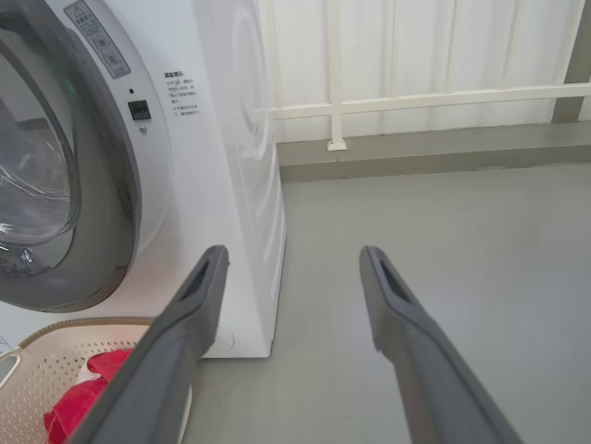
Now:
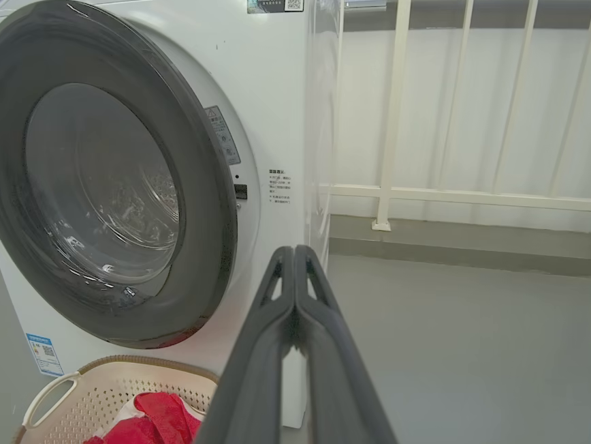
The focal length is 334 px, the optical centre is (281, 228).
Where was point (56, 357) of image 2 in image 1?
[0, 337]
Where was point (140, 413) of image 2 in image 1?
[96, 375]
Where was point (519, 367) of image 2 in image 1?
[480, 262]
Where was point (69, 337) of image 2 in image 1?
[4, 315]
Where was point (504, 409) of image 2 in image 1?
[468, 303]
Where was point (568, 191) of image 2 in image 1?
[521, 81]
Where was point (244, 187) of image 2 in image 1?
[143, 103]
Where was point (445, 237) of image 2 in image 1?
[402, 148]
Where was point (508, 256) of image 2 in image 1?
[466, 157]
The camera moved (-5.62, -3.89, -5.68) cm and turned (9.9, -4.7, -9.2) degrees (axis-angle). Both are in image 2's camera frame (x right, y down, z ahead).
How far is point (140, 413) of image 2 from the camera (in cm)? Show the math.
In image 1: (96, 375)
Lens distortion: small
Corrected for the turn = (96, 375) rotated by (-9.9, 4.7, 9.2) degrees = (90, 409)
Parallax in x = 90 - 140 = -50 px
Pixels from centre = 90 - 281 = -191 px
Depth = (focal length * move right - pixels from centre * move ahead) / parallax = (334 * (-5.62) - (-191) * (-5.68)) / (-50) = (-1877.08 - 1084.88) / (-50) = -2961.96 / (-50) = 59.2 cm
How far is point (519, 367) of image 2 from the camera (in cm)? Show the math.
In image 1: (480, 262)
Lens distortion: too large to triangulate
Depth by eye ≈ 78.2 cm
